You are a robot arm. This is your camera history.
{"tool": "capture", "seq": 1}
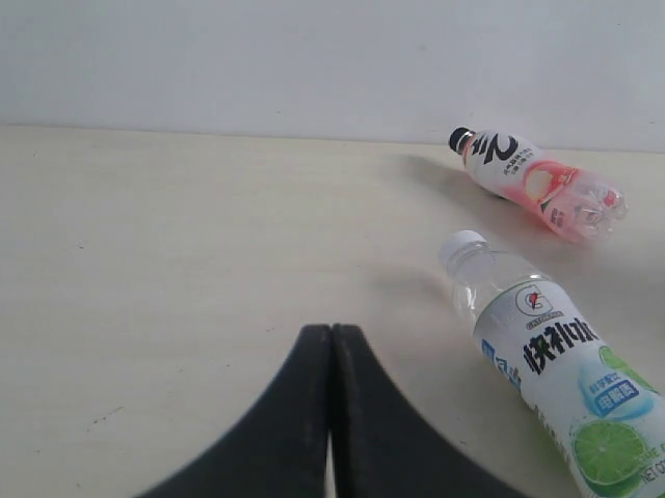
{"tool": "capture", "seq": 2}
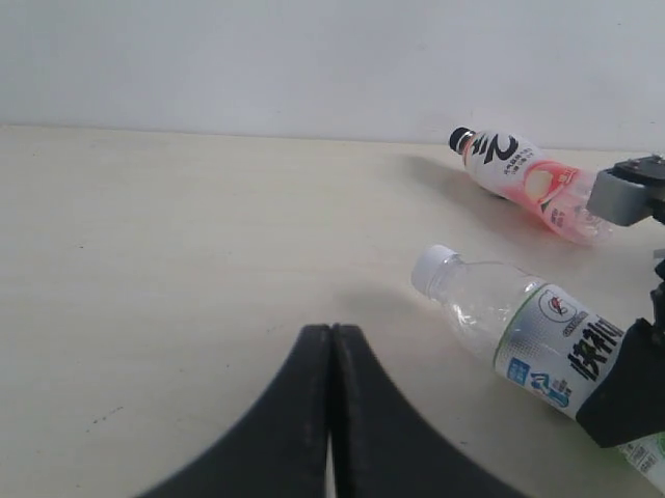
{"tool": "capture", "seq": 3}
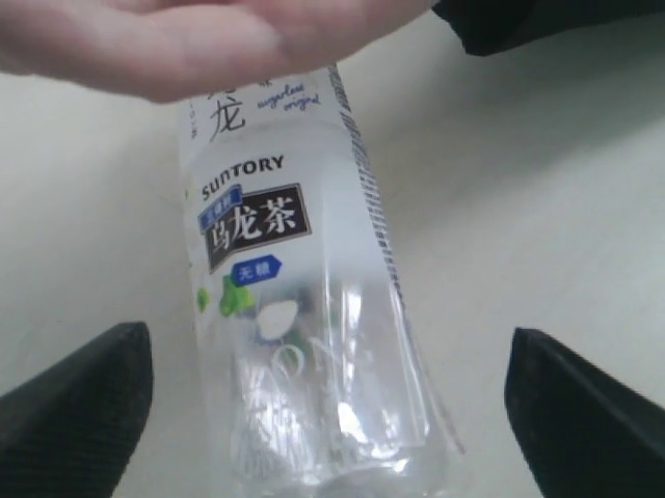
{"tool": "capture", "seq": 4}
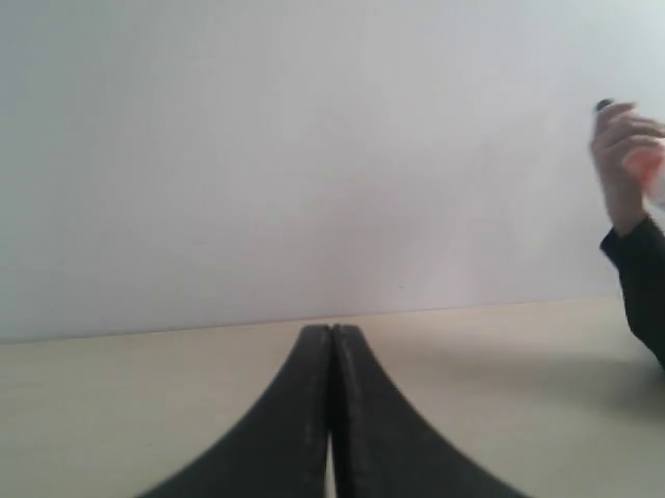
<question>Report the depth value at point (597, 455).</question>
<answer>Roughly 53.0 centimetres.</answer>
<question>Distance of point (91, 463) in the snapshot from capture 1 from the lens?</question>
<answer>Looks like 28.0 centimetres.</answer>
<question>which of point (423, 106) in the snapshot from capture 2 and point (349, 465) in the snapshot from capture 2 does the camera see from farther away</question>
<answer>Point (423, 106) in the snapshot from capture 2, it's more distant.</answer>
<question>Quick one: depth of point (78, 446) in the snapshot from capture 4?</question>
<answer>Depth: 45.7 centimetres.</answer>
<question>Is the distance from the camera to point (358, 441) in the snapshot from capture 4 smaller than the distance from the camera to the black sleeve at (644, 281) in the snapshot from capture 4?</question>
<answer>Yes.</answer>
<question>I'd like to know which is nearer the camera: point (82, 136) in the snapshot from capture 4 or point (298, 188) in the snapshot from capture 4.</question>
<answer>The nearer one is point (82, 136) in the snapshot from capture 4.</answer>
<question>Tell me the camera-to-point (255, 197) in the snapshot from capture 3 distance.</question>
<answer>It's about 13.9 centimetres away.</answer>
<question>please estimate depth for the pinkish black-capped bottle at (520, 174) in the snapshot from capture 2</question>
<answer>It's 52.3 centimetres away.</answer>
